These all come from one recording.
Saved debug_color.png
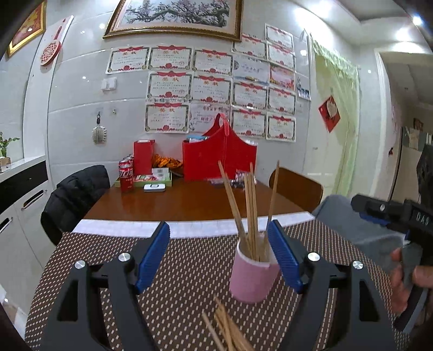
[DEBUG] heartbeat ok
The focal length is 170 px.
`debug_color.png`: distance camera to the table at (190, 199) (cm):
65.2
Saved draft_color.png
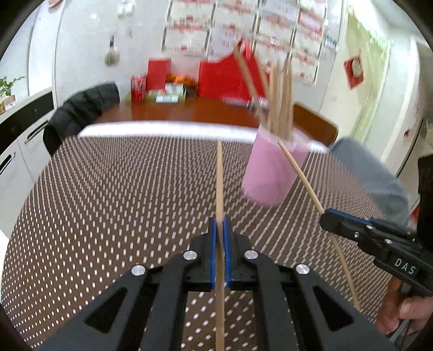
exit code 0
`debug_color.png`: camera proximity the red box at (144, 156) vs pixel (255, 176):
red box at (144, 156)
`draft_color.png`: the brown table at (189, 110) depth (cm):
56.2
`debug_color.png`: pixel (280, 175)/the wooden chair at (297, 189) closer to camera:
wooden chair at (297, 189)
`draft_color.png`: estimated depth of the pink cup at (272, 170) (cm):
21.6
